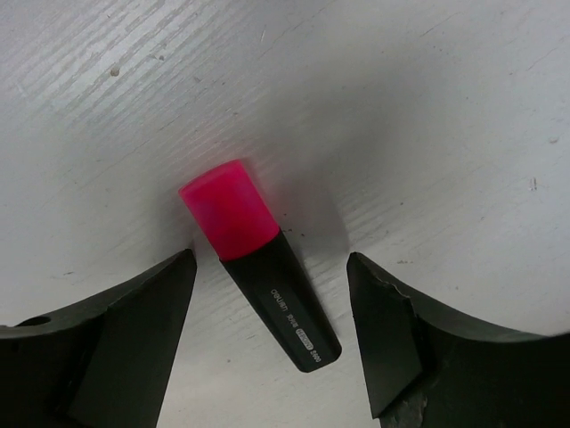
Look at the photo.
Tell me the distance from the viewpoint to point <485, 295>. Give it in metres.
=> It's roughly 0.172 metres from the lens.
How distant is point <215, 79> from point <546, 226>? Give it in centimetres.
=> Estimated: 15.9 centimetres.
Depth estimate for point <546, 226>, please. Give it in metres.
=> Roughly 0.160 metres from the viewpoint.
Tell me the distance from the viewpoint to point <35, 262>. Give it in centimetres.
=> 14.4 centimetres or so.
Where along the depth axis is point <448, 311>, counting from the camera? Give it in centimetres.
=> 8.4 centimetres, roughly.
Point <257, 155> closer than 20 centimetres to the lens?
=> Yes.
